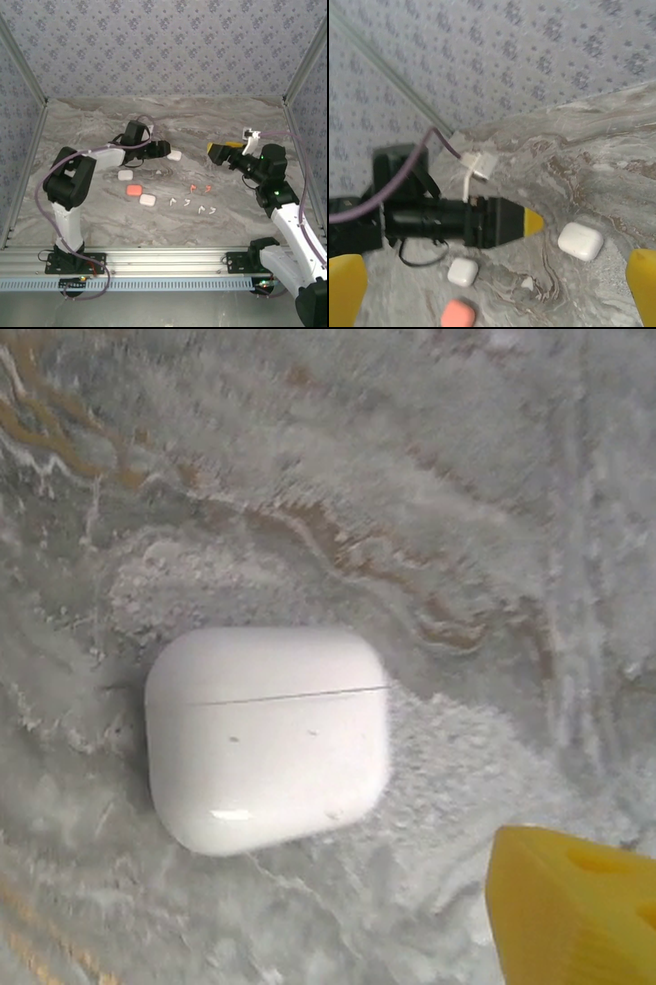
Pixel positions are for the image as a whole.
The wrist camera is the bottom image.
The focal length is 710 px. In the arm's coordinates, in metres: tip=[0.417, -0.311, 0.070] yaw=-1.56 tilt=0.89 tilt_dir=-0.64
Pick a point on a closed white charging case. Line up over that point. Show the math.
Closed white charging case: at (266, 736)
Going straight down, the gripper lands at: (76, 834)
Offset right in the image ≈ 0.029 m
Offset up in the image ≈ 0.019 m
Image right, in the arm's axes = (cos(yaw), sin(yaw)) = (cos(-1.56), sin(-1.56)) = (0.011, -1.000)
Image up, in the arm's axes = (-sin(yaw), cos(yaw)) = (1.000, 0.011)
Move = offset right · image right + offset up · image up = 0.029 · (0.011, -1.000) + 0.019 · (1.000, 0.011) = (0.019, -0.029) m
Target = tip + move = (0.417, -0.311) + (0.019, -0.029) = (0.436, -0.340) m
Distance to move = √(0.019² + (-0.029)²) = 0.035 m
Lined up to begin with (within 0.02 m)? 0.035 ≥ 0.02, so no
